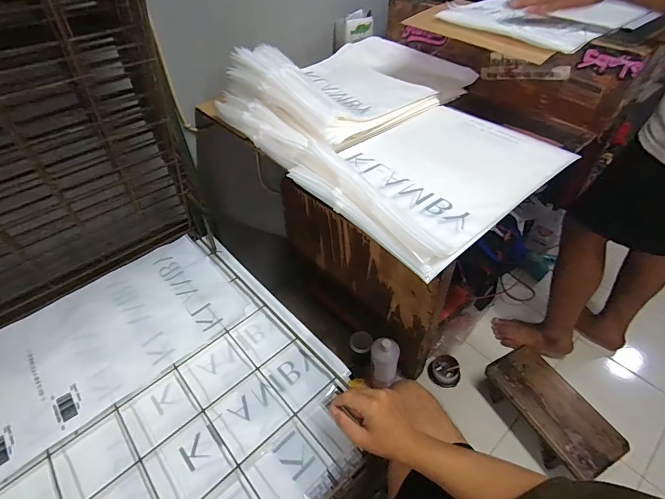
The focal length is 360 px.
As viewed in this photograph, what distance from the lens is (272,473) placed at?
528mm

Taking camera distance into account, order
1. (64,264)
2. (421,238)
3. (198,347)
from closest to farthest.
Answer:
(421,238), (198,347), (64,264)

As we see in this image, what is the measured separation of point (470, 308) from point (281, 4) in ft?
3.726

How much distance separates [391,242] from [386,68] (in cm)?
66.9

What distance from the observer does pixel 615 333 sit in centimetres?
123.4

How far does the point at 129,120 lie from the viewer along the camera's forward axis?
2.128 ft

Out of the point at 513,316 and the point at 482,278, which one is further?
the point at 513,316

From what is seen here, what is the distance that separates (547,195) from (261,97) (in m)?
1.360

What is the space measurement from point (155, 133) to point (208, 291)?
0.329 metres

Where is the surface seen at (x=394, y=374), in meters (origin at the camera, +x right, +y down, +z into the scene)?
(0.185, 0.375, 1.085)

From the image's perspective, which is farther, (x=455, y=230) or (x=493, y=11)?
(x=493, y=11)

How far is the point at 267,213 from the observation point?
4.733ft

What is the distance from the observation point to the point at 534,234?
1537 mm

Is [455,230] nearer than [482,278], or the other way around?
[455,230]

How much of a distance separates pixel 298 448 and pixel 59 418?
38.8 centimetres

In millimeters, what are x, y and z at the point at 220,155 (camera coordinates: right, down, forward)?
(-405, -339, 1306)

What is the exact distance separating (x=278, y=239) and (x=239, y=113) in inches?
30.66

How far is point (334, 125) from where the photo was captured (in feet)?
2.186

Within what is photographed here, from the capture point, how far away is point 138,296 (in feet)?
2.409

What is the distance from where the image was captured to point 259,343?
681mm

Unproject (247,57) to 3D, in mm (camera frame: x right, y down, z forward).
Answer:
(-177, -400, 749)

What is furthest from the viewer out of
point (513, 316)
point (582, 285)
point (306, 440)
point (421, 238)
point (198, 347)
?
point (513, 316)

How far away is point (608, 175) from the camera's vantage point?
0.993 m
